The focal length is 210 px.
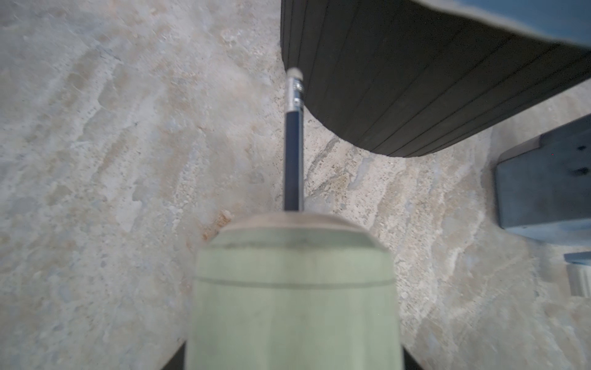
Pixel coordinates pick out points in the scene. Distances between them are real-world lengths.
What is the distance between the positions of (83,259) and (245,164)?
0.100 m

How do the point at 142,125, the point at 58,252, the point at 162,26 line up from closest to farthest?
the point at 58,252, the point at 142,125, the point at 162,26

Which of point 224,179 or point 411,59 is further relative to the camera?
point 224,179

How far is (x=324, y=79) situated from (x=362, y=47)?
3.4 centimetres

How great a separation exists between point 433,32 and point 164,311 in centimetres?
16.9

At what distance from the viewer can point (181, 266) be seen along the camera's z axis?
11.8 cm

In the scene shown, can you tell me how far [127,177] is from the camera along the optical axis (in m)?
0.126

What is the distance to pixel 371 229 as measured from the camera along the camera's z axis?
0.141 metres

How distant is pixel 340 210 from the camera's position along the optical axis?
5.57 inches

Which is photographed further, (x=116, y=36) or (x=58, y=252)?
(x=116, y=36)

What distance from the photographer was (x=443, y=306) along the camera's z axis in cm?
13.5

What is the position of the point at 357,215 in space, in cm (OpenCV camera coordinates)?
(4.6, 1.8, 14.2)

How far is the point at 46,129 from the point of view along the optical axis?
127 mm

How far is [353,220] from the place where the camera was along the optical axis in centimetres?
14.1

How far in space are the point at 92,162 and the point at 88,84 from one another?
0.054 m

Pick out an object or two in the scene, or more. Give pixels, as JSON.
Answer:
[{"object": "green sharpener", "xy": [293, 298]}]

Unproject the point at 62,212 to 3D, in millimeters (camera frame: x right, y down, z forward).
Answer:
(-128, 13, 116)

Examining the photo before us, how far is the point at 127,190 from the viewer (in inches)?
4.89
